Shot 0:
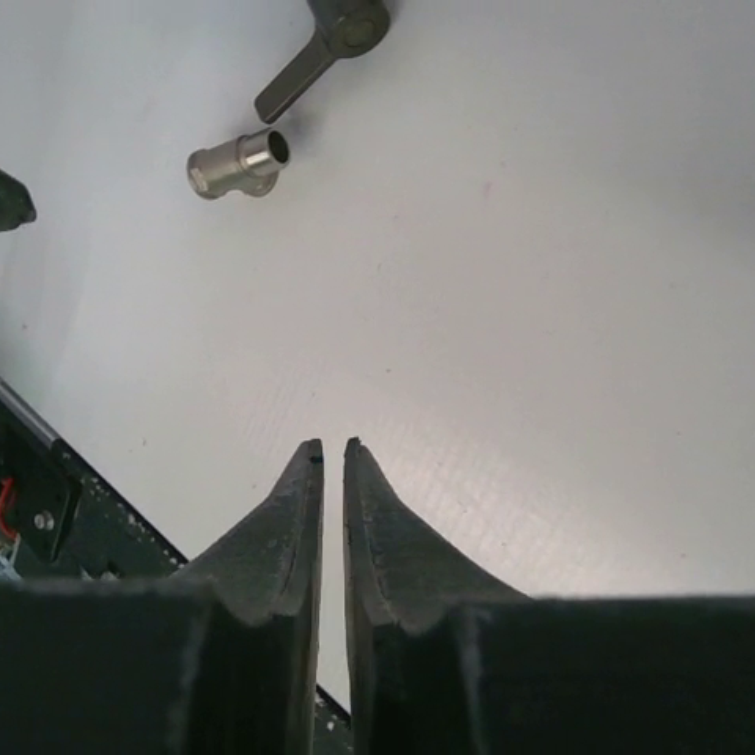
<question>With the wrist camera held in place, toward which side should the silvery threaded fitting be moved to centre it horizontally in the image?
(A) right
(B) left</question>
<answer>(A) right</answer>
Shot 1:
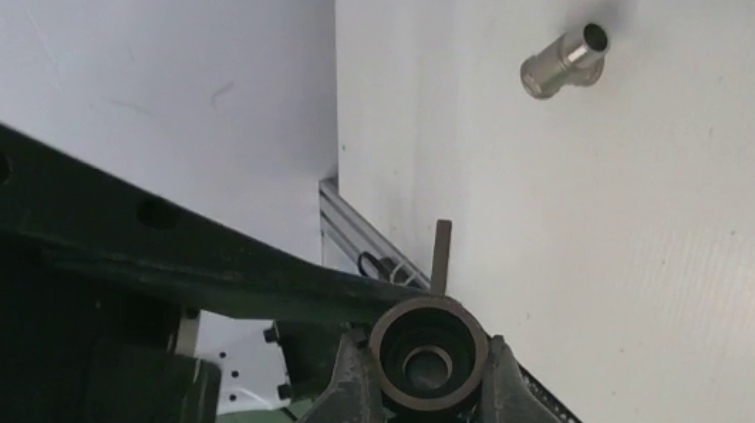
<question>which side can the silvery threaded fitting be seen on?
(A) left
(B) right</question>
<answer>(B) right</answer>
